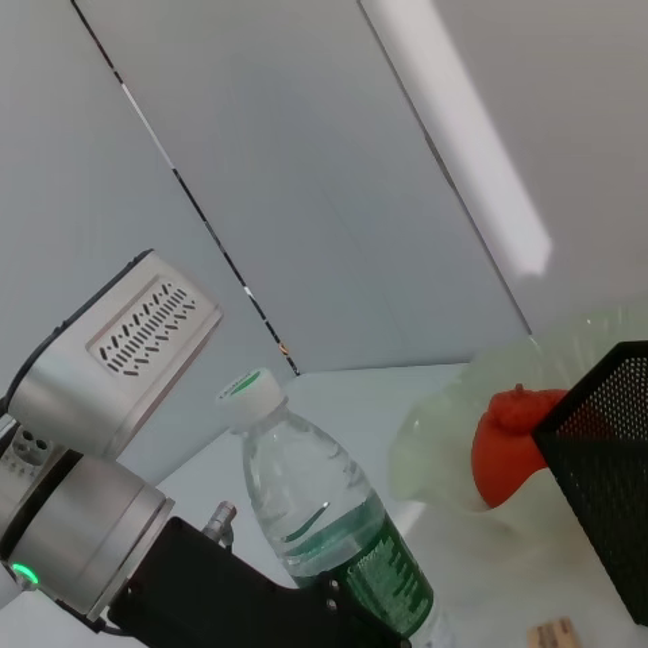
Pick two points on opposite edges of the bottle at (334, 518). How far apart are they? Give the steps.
Actual size ≈ 5.7 cm
Opposite edges: (277, 554), (375, 494)
Apparent size = sqrt((375 - 277)^2 + (554 - 494)^2) = 115 px
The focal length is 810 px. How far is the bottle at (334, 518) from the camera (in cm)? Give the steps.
Depth = focal length * actual size / apparent size = 810 * 5.7 / 115 = 40.1 cm
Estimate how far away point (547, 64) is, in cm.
53.7
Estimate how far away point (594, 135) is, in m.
0.541
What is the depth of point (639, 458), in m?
0.311
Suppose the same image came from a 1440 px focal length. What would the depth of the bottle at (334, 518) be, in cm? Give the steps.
Depth = focal length * actual size / apparent size = 1440 * 5.7 / 115 = 71.4 cm
